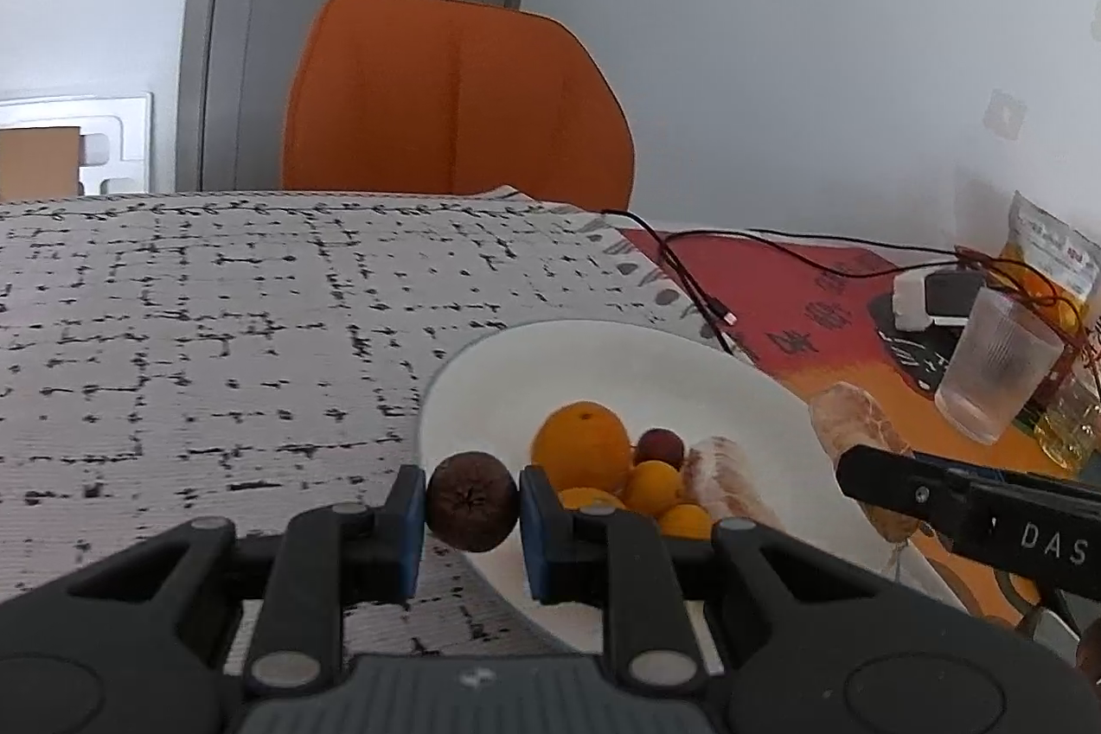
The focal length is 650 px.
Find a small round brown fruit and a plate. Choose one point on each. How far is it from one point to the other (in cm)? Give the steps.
Small round brown fruit: at (474, 498), depth: about 13.2 cm
Plate: at (489, 400), depth: about 27.0 cm
Offset in the image plane: about 0.8 cm
Depth offset = 27.0 - 13.2 = 13.8 cm
Straight-line distance = sqrt(offset in the image plane^2 + depth offset^2) = sqrt(0.8^2 + 13.8^2) = 13.8 cm
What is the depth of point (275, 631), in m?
0.065
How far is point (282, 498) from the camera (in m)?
0.234
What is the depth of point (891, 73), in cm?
71.7
